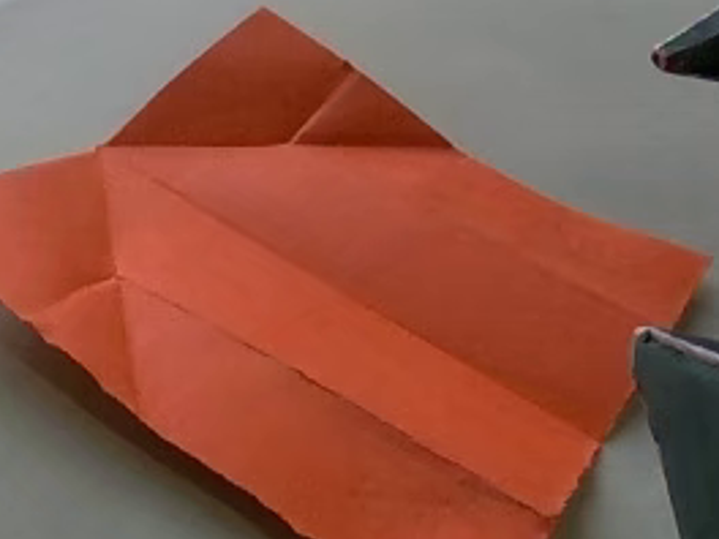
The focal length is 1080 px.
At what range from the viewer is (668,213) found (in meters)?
0.299

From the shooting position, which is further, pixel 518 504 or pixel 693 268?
pixel 693 268

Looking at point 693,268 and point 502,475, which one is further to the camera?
point 693,268

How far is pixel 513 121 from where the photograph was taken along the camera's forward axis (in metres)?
0.313

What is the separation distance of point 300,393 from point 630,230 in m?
0.108

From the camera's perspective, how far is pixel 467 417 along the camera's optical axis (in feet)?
0.763

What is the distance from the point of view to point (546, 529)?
0.214 m

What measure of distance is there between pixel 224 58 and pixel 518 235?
9.3 cm

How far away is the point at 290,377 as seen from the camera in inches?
8.99

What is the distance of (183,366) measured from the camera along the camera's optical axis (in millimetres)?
223

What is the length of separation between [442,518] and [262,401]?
43 millimetres

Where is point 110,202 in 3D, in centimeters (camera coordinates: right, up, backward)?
(-6.1, 1.6, -25.7)

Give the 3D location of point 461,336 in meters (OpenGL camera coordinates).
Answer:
(0.023, -0.015, -0.251)

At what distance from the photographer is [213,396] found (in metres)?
0.219

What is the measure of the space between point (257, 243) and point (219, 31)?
88 millimetres

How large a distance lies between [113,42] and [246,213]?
7.7 centimetres

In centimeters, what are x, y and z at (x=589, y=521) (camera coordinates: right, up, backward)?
(4.6, -5.1, -22.5)

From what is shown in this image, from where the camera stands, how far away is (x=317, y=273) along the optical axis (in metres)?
0.256

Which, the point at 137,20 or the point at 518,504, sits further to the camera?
the point at 137,20

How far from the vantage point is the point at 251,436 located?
0.214 meters

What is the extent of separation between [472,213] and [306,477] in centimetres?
9.7
